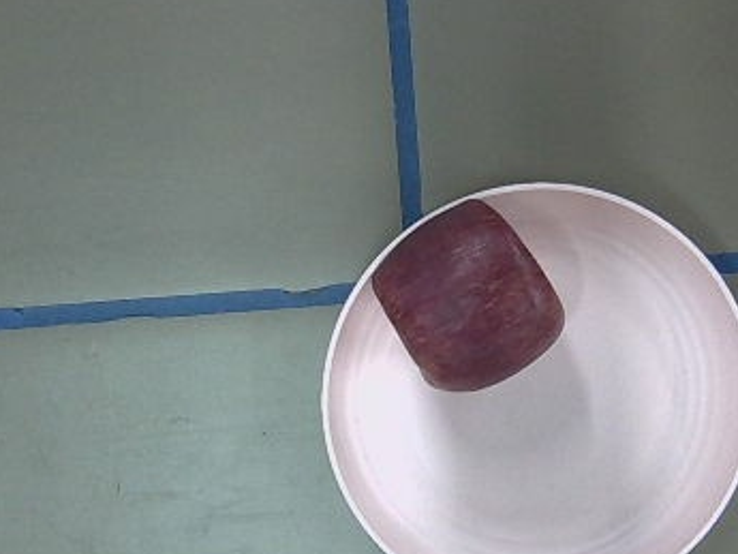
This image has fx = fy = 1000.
<question>Estimate depth: the point at (x=41, y=514). Use metres.</question>
<answer>Roughly 0.49 meters.</answer>
<question>Quick check: how far is the point at (x=101, y=1) from the point at (x=86, y=505), in metres?</question>
<answer>Roughly 0.24 meters.</answer>
<question>What's the distance from my viewpoint to the point at (x=157, y=212), in metres?</question>
<answer>Roughly 0.47 meters.</answer>
<question>Say how far the point at (x=268, y=368) is from the point at (x=157, y=212). Use metres.</question>
<answer>Roughly 0.09 meters.</answer>
<question>Determine the distance from the point at (x=206, y=268) to the point at (x=533, y=460). Use metres.</question>
<answer>Roughly 0.18 meters.</answer>
